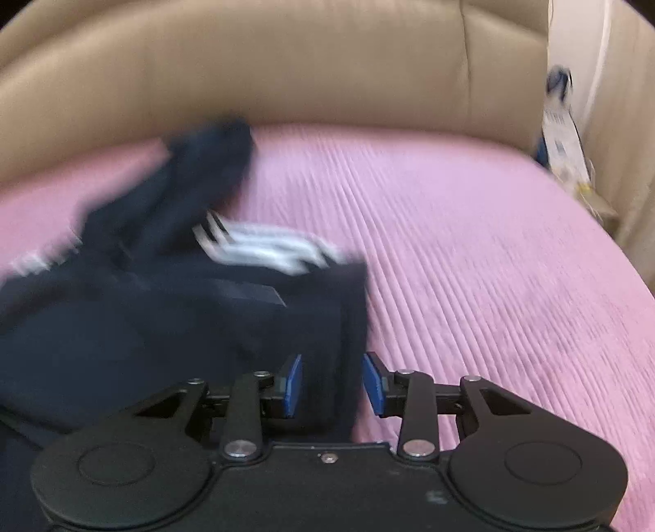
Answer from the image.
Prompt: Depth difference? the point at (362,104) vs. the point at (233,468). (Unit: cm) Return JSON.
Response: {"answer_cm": 46.8}

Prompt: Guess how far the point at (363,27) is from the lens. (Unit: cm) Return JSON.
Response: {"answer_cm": 42.2}

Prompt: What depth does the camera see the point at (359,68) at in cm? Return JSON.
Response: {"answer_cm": 47.1}

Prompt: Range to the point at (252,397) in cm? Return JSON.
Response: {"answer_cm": 8.0}

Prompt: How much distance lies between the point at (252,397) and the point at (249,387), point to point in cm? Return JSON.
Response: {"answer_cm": 0.6}

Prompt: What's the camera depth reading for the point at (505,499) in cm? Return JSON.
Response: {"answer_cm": 3.7}

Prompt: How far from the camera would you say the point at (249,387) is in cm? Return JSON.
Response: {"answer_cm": 8.5}

